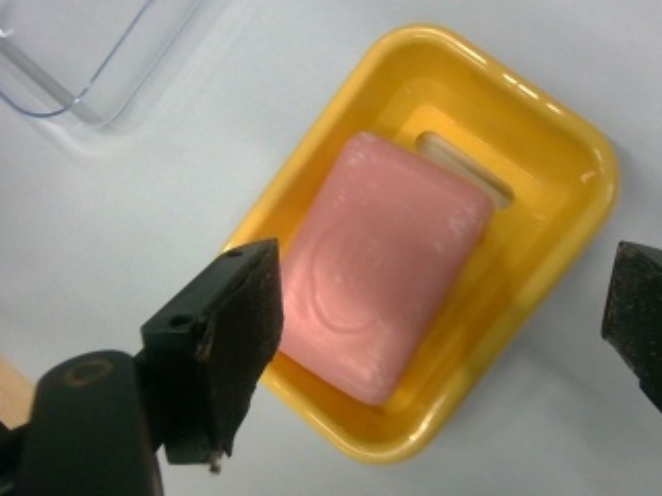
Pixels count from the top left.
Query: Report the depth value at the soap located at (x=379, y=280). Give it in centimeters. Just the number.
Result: 13.7
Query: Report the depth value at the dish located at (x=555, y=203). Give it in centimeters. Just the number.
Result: 15.6
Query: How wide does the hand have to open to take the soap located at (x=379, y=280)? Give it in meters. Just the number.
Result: 0.050
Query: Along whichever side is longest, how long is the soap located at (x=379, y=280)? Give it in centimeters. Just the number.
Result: 9.4
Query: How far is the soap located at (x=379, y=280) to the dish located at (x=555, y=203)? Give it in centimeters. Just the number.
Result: 6.8
